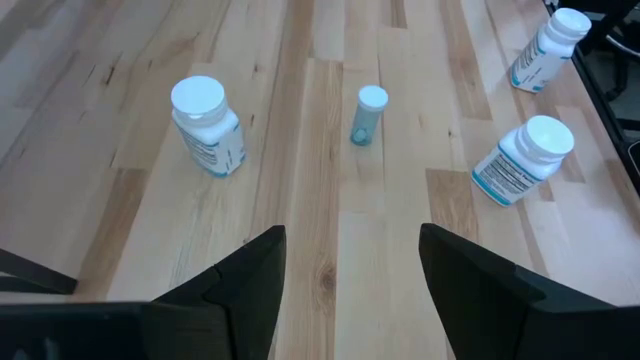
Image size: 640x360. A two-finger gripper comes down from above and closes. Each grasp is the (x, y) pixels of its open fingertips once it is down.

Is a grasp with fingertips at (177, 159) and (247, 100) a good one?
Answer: Yes

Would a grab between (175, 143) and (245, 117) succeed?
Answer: Yes

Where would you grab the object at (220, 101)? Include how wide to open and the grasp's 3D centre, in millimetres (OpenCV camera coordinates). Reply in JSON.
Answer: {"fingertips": [[175, 159], [236, 91]], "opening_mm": 83, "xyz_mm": [-94, -50, 265]}

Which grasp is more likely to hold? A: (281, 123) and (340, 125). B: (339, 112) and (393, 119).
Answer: B

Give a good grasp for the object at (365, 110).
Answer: [[343, 111], [390, 126]]

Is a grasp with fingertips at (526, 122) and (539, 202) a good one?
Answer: Yes

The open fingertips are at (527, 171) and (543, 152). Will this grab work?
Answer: No

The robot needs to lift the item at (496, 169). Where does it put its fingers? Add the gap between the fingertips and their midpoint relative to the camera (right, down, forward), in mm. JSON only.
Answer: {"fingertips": [[508, 119], [547, 202]], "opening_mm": 86, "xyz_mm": [178, -22, 280]}

